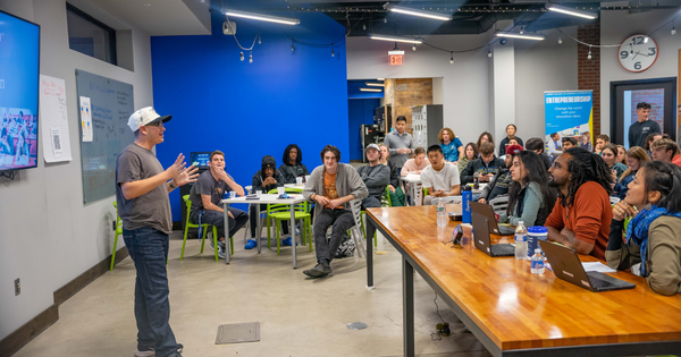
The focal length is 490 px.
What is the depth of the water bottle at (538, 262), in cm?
207.4
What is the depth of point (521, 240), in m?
2.35
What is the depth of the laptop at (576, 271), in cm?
190.2
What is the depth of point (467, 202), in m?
3.23
